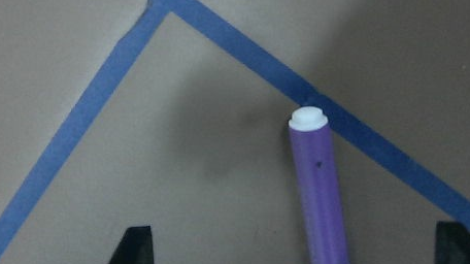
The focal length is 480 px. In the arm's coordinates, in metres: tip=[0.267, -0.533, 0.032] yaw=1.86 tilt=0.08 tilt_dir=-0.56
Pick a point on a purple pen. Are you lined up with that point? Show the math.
Purple pen: at (309, 129)
Where the gripper would land: (290, 184)
Offset right in the picture ≈ 0.007 m
Offset up in the picture ≈ 0.028 m
Picture right, in the arm's axes = (cos(yaw), sin(yaw)) = (cos(1.86), sin(1.86)) = (-0.285, 0.958)
Picture up, in the arm's axes = (-sin(yaw), cos(yaw)) = (-0.958, -0.285)
Move = offset right · picture right + offset up · picture up = 0.007 · (-0.285, 0.958) + 0.028 · (-0.958, -0.285) = (-0.029, -0.001) m
New position = tip + move = (0.267, -0.533) + (-0.029, -0.001) = (0.238, -0.534) m
Length of the move = √((-0.029)² + (-0.001)²) = 0.029 m
Lined up (within 0.02 m)? 0.029 ≥ 0.02, so no
